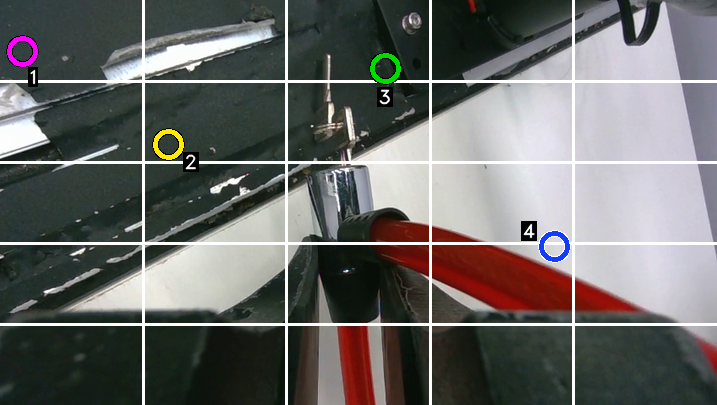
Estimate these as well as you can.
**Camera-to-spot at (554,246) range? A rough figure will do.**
0.28 m

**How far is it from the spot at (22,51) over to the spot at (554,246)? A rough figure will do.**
0.32 m

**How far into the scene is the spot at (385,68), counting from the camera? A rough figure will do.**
0.20 m

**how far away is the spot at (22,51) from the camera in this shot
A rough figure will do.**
0.12 m

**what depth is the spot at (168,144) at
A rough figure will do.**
0.15 m

